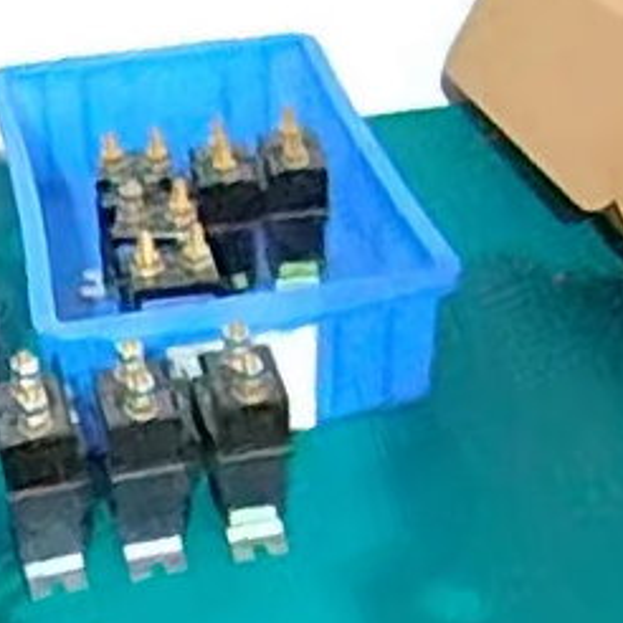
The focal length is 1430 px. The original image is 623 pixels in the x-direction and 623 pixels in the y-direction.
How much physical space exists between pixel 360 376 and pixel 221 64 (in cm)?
21.9

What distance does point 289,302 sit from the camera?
610 mm

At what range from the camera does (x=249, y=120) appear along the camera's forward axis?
753 millimetres

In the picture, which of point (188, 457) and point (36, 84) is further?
point (36, 84)

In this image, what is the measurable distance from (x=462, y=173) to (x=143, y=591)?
31.8 cm

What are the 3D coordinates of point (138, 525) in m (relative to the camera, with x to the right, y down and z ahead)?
(-0.071, 0.088, 0.584)

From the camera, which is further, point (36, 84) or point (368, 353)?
point (36, 84)

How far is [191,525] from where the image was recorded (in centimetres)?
56.7

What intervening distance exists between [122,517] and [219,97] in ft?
0.864

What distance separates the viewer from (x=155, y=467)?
21.86 inches

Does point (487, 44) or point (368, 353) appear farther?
point (487, 44)

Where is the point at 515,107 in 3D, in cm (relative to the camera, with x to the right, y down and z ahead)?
(10.4, -10.4, 73.3)

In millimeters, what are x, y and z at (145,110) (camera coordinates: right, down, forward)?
(-89, -108, 757)

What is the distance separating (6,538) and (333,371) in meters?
0.156

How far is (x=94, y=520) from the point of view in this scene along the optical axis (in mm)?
560

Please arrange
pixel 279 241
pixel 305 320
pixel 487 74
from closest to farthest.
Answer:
pixel 305 320 < pixel 279 241 < pixel 487 74

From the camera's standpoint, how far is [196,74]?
29.63 inches

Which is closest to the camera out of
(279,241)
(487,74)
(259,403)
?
(259,403)

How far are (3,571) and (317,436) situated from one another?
14.9 cm

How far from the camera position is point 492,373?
647mm

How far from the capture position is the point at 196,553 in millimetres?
566

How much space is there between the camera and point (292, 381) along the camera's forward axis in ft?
2.026

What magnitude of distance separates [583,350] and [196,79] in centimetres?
25.4
